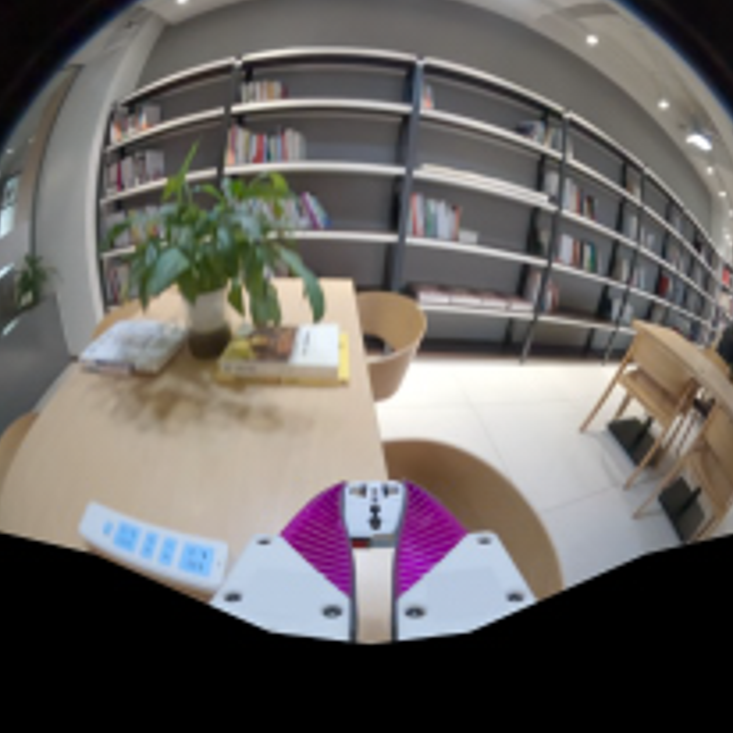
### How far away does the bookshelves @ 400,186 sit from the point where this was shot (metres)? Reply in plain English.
The bookshelves @ 400,186 appears at a camera distance of 1.7 m.

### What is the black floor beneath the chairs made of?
The floor isn't black; it is a pale, whitish floor that looks tiled.

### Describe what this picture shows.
A gripper with purple ridged fingers holds a white socket piece near a wooden table with a plant, books and a white power strip, in a room lined with shelves of books.

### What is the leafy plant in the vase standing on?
The leafy plant is standing on the light wooden table, between the books.

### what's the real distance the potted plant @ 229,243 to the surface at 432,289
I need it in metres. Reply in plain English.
The surface at 432,289 lies at a distance from the potted plant @ 229,243 of about 1.8 m.

